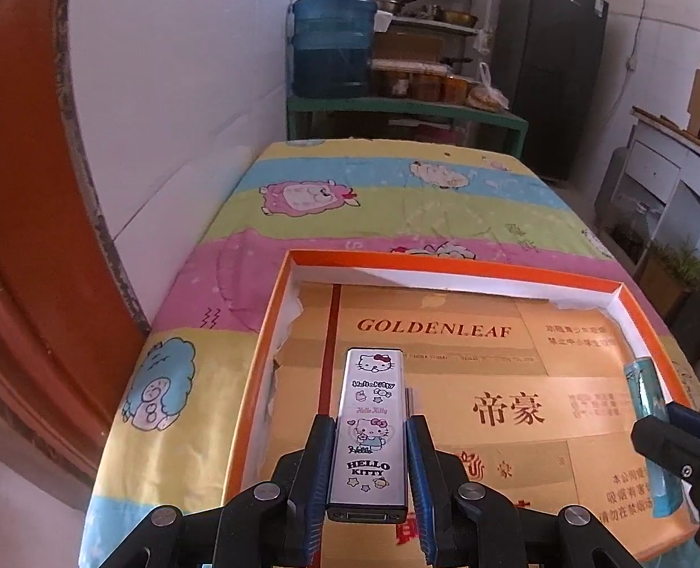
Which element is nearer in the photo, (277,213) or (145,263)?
(145,263)

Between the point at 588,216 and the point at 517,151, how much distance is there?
102.6 cm

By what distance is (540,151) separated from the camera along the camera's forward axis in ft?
6.32

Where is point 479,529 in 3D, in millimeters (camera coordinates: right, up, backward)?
(26, -50, -54)

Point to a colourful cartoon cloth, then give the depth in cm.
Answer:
[396,187], 43.7 cm

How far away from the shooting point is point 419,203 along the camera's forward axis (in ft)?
1.32

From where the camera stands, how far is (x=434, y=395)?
19.3 centimetres

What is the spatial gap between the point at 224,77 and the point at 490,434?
1.650ft

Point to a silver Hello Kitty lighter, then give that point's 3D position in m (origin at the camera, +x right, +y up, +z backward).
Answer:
[371,428], at (0.007, -0.049, -0.111)

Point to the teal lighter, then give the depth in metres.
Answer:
(646,395), 0.112 metres

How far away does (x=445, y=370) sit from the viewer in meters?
0.21

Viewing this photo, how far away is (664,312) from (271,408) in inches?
57.19

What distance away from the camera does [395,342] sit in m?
0.23

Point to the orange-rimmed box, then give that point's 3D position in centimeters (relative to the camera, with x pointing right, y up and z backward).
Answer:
(452, 266), at (7.8, 1.5, -25.7)

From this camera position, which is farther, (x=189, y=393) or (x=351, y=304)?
(x=351, y=304)

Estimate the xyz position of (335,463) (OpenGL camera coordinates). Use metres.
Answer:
(-0.005, -0.057, -0.100)

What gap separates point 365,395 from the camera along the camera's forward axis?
125mm

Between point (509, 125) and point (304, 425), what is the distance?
3.921 feet

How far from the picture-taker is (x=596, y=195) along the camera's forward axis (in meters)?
1.83

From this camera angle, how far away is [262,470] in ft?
0.51

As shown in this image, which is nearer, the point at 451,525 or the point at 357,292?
the point at 451,525
